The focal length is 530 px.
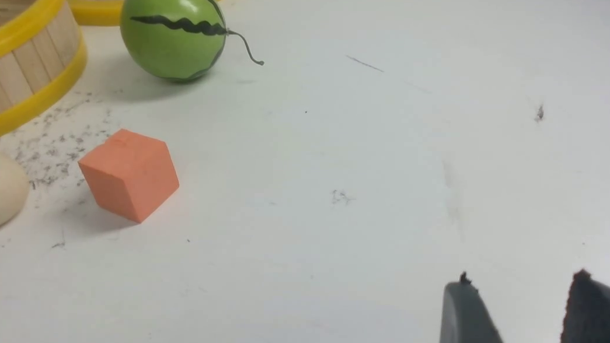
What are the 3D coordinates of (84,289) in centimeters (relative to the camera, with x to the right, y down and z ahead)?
(-11.5, 6.2, 27.8)

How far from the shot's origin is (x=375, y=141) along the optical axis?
0.35 metres

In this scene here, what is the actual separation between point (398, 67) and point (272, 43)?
0.12m

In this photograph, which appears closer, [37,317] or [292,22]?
[37,317]

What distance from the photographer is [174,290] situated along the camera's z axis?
272 mm

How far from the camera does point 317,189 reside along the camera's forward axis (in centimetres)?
31.9

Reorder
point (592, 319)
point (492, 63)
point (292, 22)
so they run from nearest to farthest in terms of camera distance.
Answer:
point (592, 319) < point (492, 63) < point (292, 22)

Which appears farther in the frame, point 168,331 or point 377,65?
point 377,65

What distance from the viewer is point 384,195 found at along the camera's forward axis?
1.017 feet

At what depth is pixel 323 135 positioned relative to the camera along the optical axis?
14.10 inches

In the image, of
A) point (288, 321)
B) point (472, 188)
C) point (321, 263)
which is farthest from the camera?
point (472, 188)

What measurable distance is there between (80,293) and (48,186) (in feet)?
0.32

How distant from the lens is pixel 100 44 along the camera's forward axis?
0.49m

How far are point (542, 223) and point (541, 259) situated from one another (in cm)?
2.6

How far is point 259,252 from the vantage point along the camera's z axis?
286 mm

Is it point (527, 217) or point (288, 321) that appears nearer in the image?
point (288, 321)

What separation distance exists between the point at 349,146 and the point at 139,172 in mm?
132

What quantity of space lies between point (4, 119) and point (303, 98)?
0.709ft

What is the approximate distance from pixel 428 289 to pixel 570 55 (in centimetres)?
24.8

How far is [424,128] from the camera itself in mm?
353

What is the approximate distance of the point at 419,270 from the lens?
0.27 m

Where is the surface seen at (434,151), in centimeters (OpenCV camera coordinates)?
(8.2, -1.2, 33.5)

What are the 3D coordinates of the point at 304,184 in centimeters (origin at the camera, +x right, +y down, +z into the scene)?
(0.0, 0.8, 32.3)
